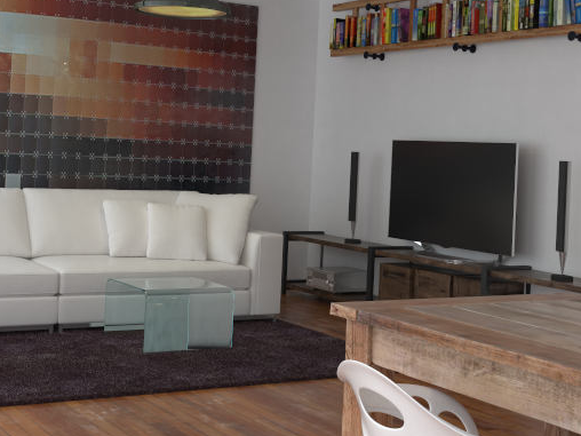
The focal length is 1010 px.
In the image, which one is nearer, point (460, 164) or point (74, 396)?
point (74, 396)

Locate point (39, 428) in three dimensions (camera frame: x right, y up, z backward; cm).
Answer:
(-100, -84, -409)

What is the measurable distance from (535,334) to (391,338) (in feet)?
1.27

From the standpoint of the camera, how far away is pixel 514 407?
2.37 m

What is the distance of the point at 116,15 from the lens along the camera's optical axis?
24.6ft

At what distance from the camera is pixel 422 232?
7074 millimetres

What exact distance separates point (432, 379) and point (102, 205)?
4483mm

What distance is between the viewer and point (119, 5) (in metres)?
7.50

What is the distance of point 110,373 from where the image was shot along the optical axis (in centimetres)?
503

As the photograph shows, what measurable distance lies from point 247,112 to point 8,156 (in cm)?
200

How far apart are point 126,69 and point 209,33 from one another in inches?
30.6

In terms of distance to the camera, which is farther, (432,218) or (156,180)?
(156,180)

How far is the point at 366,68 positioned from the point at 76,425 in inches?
177

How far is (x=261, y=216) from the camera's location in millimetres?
8349

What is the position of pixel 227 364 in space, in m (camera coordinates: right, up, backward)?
(-0.34, -0.76, -5.40)

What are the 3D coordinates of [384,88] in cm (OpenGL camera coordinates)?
(72, 99, -774)

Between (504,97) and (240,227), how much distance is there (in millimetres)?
1932

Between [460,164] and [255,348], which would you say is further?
[460,164]

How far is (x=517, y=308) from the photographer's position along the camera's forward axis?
2.98m

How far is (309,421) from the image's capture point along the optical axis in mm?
4447

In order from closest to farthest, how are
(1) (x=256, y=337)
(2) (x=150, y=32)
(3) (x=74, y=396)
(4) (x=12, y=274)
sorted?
(3) (x=74, y=396) < (4) (x=12, y=274) < (1) (x=256, y=337) < (2) (x=150, y=32)

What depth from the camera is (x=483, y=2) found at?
21.8 ft

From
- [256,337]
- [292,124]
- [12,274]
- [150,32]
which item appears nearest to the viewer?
[12,274]
